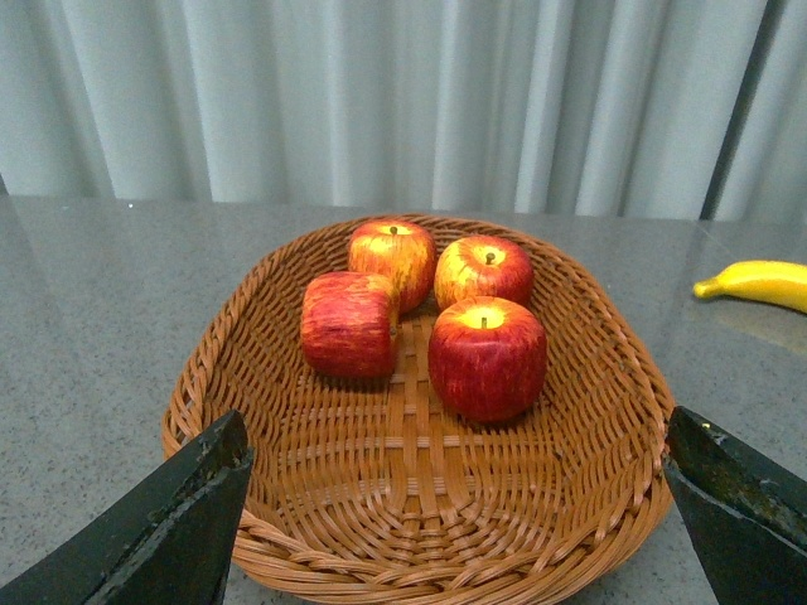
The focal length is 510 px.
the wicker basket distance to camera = 250 mm
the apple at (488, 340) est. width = 65 mm
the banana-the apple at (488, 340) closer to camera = The apple
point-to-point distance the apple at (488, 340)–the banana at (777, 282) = 340 mm
